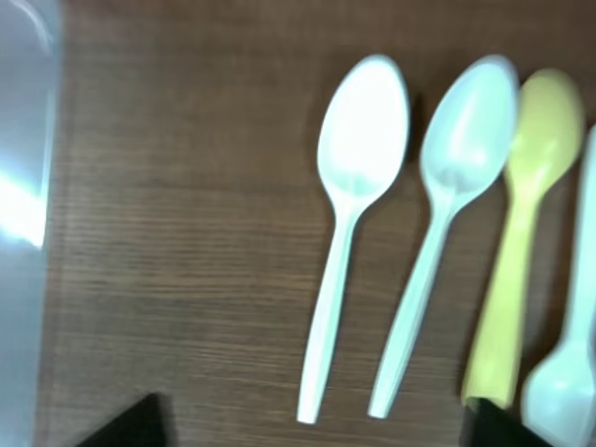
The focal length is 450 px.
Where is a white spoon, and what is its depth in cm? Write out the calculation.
Location: (363, 141)
Edges: (298, 420), (382, 56)
Apparent span = √((382 − 298)² + (420 − 56)²) = 374 px
Actual span ≈ 16.9 cm
Distance from the camera = focal length × actual span / apparent span = 450 × 16.9 / 374 = 20.3 cm
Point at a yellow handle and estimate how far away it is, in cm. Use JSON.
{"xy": [493, 363], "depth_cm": 20.7}
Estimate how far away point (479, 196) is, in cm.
20.9
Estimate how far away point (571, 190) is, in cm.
20.8
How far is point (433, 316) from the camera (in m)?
0.21
